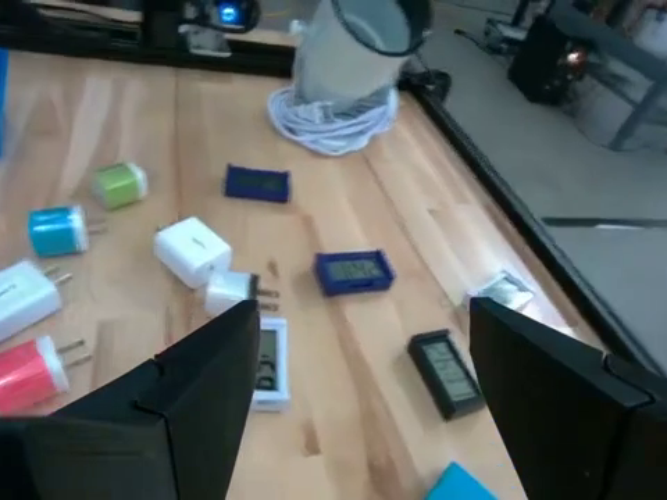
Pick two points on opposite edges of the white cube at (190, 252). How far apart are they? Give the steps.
Real size ≈ 4.2 cm
Opposite edges: (171, 271), (212, 231)
Size in the image = √((212 − 171)² + (271 − 231)²) = 57 px
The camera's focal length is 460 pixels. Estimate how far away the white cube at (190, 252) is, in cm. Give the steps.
Distance from the camera = focal length × real size ÷ size in the image = 460 × 4.2 ÷ 57 = 33.9 cm
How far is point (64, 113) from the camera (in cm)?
46.6
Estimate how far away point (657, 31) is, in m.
2.849
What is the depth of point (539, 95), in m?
3.169
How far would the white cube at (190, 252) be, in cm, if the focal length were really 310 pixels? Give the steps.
Distance from the camera = focal length × real size ÷ size in the image = 310 × 4.2 ÷ 57 = 22.8 cm
